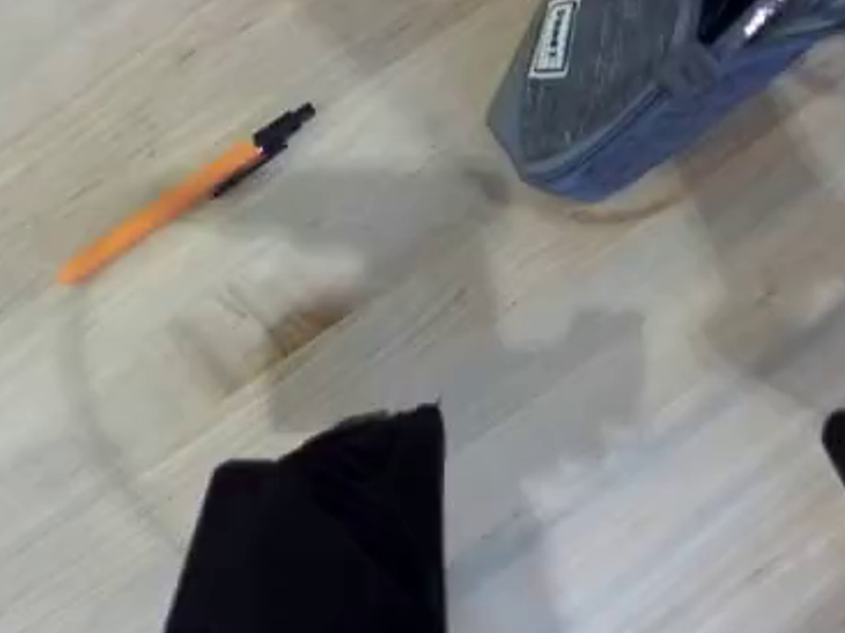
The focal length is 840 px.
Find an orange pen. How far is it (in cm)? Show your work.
Pixel: (252, 153)
Edges: (63, 282), (314, 110)
Size in pixels = sqrt((314 - 63)^2 + (282 - 110)^2) = 304 px
Real size ≈ 14.7 cm
Depth = focal length * real size / size in pixels = 840 * 14.7 / 304 = 40.6 cm
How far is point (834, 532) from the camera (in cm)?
48.1
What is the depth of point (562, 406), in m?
0.45
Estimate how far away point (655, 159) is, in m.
0.41
